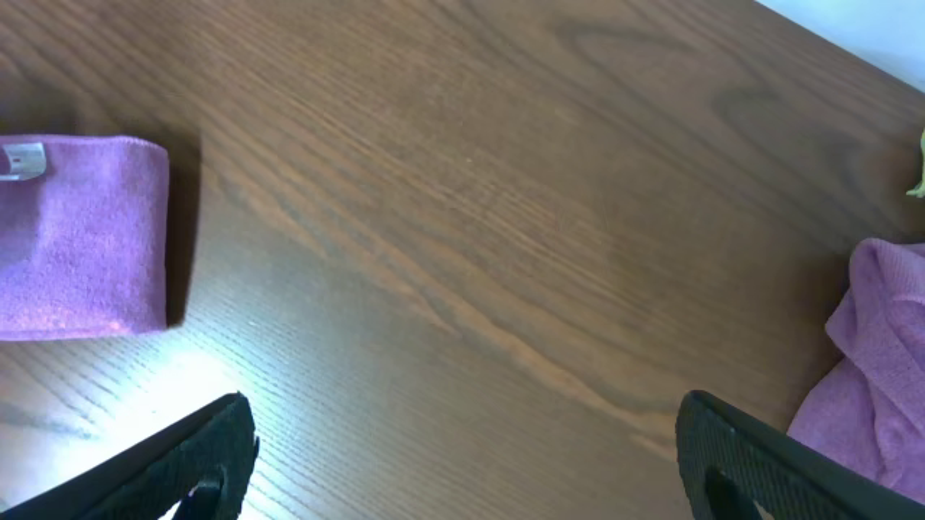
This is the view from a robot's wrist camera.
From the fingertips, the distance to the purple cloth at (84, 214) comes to 12.1 in.
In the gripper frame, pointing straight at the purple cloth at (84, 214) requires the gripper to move down.
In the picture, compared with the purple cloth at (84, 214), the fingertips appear lower.
